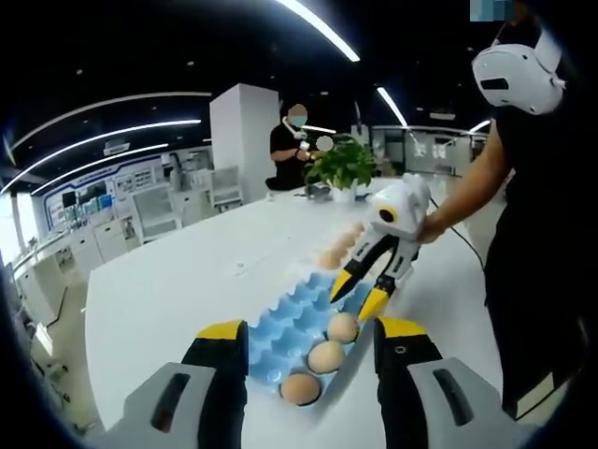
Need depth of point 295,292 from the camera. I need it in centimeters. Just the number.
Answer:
33.9
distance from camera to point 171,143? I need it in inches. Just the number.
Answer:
198.5
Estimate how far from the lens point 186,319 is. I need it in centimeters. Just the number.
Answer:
30.0
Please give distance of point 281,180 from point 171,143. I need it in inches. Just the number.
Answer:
229.8
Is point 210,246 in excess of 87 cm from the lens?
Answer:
No
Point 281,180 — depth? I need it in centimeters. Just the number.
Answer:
185.1
